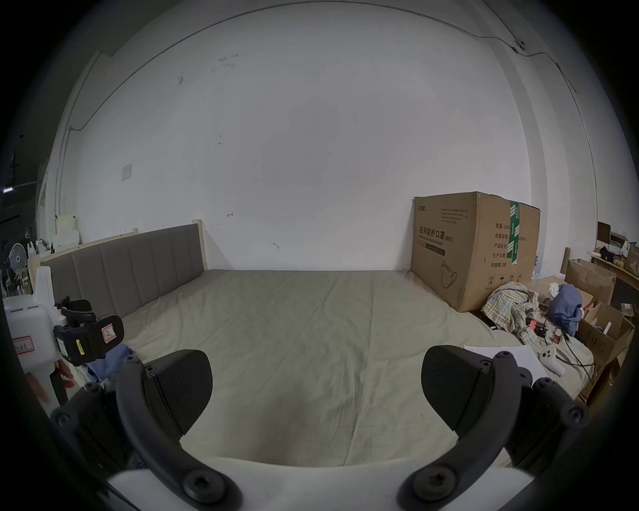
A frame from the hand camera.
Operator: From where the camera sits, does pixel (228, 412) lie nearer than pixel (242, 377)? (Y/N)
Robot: Y
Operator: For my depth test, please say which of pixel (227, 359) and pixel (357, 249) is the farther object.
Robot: pixel (357, 249)
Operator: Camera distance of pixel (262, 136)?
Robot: about 108 centimetres
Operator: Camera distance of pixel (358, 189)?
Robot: about 114 centimetres
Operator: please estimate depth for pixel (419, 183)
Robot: about 109 centimetres
